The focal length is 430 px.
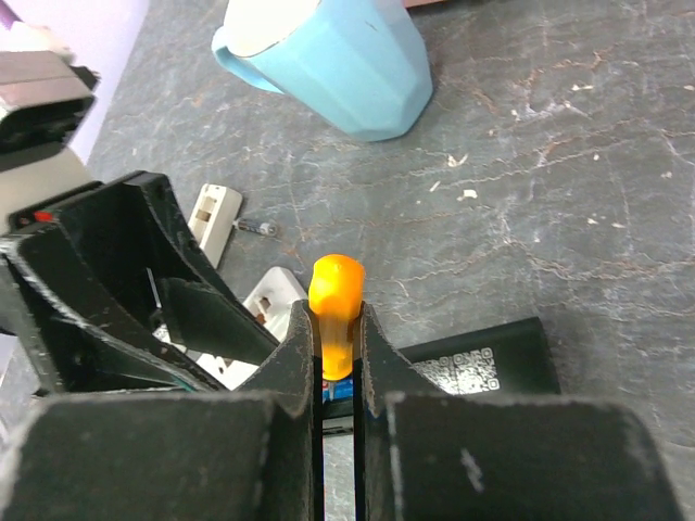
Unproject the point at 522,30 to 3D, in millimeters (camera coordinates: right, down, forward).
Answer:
(104, -135, 245)

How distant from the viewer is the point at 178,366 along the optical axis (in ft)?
0.60

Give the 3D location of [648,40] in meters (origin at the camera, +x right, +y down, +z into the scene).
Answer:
(0.146, -0.107, 0.203)

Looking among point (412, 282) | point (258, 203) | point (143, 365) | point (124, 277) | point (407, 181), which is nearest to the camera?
point (143, 365)

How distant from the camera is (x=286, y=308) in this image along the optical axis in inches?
10.57

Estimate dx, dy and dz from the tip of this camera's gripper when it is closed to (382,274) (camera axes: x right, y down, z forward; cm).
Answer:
(2.5, -1.0, 10.7)

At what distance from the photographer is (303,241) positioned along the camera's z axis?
0.30 metres

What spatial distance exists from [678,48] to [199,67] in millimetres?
450

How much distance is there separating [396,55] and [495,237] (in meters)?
0.11

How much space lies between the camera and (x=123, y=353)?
0.601 ft

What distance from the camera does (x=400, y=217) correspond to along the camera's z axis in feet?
0.85

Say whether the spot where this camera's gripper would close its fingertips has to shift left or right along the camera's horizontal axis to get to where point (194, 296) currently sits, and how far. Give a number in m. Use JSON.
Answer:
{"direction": "left", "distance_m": 0.078}

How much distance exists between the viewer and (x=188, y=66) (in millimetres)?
500

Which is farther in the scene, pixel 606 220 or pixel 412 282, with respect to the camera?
pixel 412 282

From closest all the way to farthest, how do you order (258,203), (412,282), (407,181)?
(412,282) < (407,181) < (258,203)

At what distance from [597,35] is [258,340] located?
0.24 m

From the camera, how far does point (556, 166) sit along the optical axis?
21.3 cm

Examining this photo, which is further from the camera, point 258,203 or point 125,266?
point 258,203

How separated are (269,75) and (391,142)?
0.323 feet

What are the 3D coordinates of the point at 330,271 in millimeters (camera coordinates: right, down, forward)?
(-4, 3, 117)

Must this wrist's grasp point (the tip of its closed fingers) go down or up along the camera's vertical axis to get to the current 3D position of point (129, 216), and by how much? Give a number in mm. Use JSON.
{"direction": "up", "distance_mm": 41}

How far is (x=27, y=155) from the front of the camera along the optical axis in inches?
6.91

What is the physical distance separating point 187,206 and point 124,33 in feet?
1.52

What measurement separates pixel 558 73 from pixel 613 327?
13.7 cm

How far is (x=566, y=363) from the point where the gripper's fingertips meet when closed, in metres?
0.11

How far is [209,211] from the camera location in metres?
0.35

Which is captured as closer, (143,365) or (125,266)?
(143,365)
